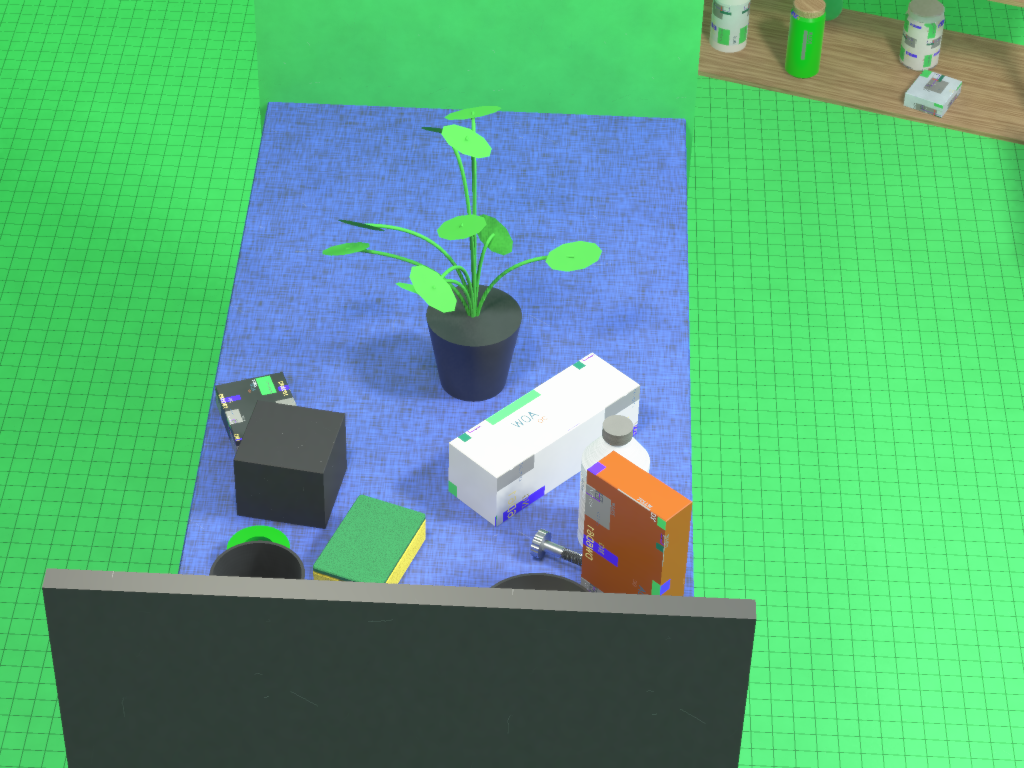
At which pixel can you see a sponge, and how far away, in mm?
[372,543], 2517 mm

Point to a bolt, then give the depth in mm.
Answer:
(552,548), 2540 mm

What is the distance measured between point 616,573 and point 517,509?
184mm

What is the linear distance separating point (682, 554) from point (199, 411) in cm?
153.6

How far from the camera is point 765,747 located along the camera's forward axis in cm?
334.7

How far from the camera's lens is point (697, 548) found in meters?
3.62

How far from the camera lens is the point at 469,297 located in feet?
8.74

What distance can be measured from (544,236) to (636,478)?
2.003 feet

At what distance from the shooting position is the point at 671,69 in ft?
10.07

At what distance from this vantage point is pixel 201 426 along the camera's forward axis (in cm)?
378.4

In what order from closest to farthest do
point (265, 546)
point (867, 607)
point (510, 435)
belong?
point (265, 546)
point (510, 435)
point (867, 607)

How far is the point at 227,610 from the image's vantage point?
1910 millimetres

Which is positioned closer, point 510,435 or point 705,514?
point 510,435

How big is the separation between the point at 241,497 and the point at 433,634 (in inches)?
27.20

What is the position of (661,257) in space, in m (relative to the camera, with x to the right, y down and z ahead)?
(0.170, -0.144, 2.916)

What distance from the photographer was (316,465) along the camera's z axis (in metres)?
2.54

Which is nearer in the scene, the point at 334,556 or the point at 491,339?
the point at 334,556

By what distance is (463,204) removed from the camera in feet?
9.78

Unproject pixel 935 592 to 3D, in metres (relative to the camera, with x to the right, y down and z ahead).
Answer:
(0.588, 0.290, 3.563)
